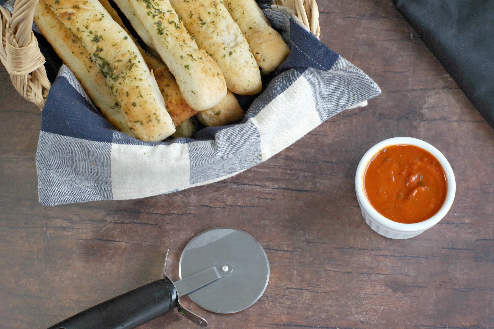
I'm curious how wide the white ramekin is. Answer in cm.
Answer: 7.7 cm.
I'm curious how wide the pizza cutter blade at x=232, y=283 is. Answer in cm.
Answer: 7.1 cm.
I'm curious how wide the red marinara sauce at x=405, y=183 is. Answer in cm.
Answer: 6.3 cm.
